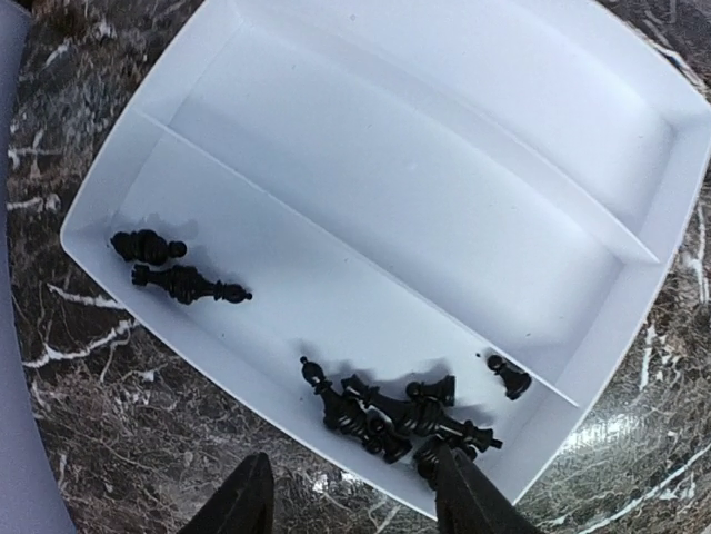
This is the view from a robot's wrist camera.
Work out how far the surface at 266,394 is from the camera's viewpoint. Give it in centimeters.
Answer: 17.4 centimetres
Work out how far the surface at 247,25 is from the camera's viewpoint. Give it in centimeters.
Answer: 18.6 centimetres
Work out how far the surface at 339,197 is from the camera's viewpoint. Give it in centimeters.
Answer: 18.4 centimetres
Work out how far the surface at 504,229 is from the camera's viewpoint. Give it in centimeters.
Answer: 17.8 centimetres
